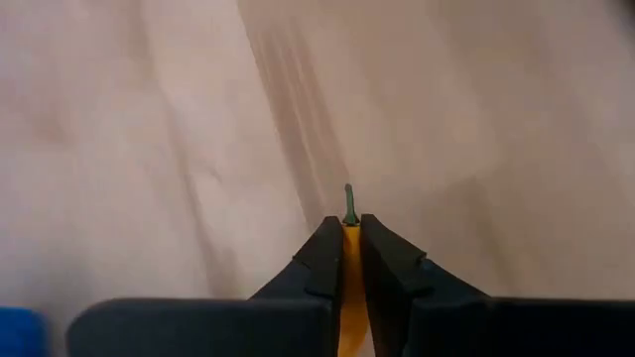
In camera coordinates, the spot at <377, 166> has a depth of 0.136 m.
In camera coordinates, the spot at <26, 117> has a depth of 0.142 m.
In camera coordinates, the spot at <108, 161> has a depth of 0.137 m.
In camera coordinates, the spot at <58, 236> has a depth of 0.131 m.
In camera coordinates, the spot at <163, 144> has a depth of 0.139 m.
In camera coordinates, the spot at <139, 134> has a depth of 0.140 m.
